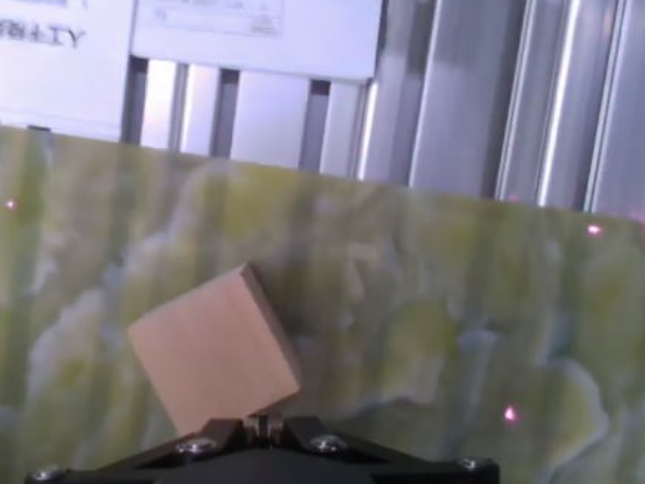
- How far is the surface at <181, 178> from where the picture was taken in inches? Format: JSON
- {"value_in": 11}
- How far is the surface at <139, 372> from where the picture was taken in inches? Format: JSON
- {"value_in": 12}
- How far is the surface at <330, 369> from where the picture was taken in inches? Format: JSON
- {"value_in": 12}
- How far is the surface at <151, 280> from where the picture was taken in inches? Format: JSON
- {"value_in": 12}
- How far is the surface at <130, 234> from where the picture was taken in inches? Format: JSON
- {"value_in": 11}
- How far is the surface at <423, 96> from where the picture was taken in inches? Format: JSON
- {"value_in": 12}
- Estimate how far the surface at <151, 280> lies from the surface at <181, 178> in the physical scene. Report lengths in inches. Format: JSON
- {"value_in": 2}
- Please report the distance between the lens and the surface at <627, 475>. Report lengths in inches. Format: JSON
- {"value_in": 12}
